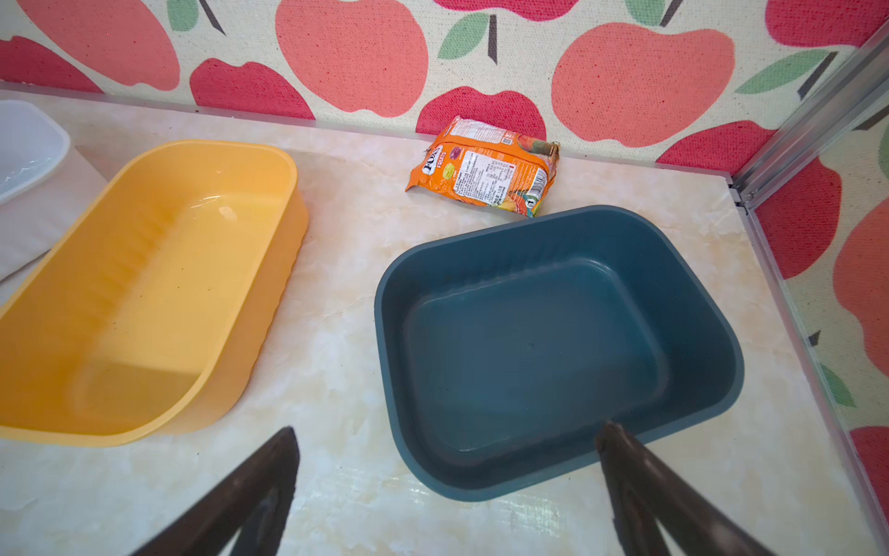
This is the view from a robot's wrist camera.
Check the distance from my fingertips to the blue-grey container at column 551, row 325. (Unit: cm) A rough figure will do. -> 21 cm.
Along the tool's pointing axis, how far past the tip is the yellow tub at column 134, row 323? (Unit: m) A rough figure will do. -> 0.17 m.
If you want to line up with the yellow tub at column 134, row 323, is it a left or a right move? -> Left.
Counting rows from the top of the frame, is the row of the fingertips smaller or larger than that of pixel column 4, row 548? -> Smaller.
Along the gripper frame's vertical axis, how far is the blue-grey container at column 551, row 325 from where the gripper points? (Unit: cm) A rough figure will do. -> Down: 9 cm.
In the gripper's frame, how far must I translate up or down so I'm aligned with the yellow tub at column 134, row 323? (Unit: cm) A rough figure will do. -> Down: 8 cm.
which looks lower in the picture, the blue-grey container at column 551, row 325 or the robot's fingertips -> The robot's fingertips.
